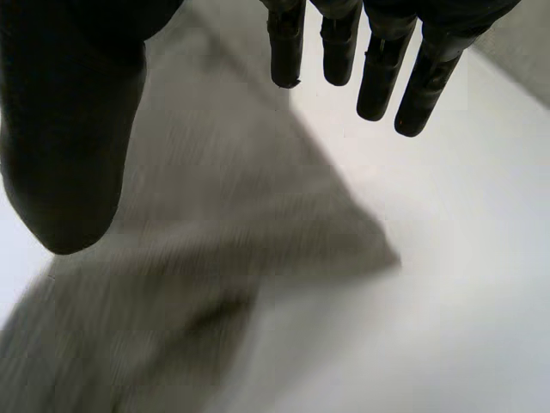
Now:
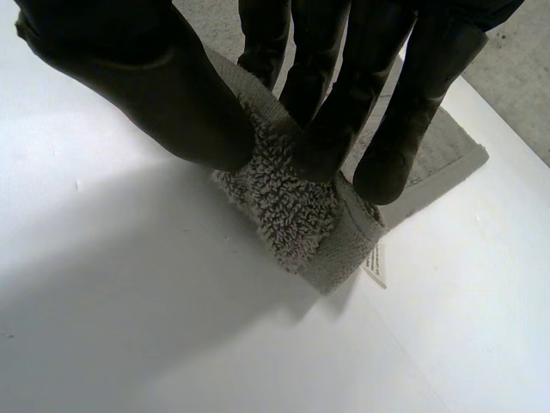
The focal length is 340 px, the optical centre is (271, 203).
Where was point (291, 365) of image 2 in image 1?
[337, 386]
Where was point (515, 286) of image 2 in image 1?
out of view
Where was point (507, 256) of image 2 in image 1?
out of view
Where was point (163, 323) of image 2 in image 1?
[255, 350]
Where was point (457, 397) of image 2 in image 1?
out of view
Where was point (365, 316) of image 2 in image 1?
[401, 357]
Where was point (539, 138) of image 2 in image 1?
out of view
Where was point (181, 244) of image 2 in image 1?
[267, 300]
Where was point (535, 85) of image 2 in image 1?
out of view
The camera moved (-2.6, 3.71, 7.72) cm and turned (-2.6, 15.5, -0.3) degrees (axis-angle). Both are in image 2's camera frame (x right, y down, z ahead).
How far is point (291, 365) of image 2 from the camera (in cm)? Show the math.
Same point in image 1: (337, 386)
Lens distortion: small
With the camera's turn undone = (337, 386) rotated by (2.6, -15.5, 0.3) degrees = (243, 364)
Disparity in x = 243 − 291 = -48 px
Pixels from centre = 243 − 271 = -28 px
Depth = (focal length × move right − pixels from centre × move ahead) / disparity = (340 × (-2.6) − (-28) × 7.72) / (-48) = (-884 − (-216.16)) / (-48) = -667.84 / (-48) = 13.9 cm
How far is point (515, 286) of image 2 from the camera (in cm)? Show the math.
Same point in image 1: out of view, so can't triangulate
Depth by eye ≈ 26.6 cm
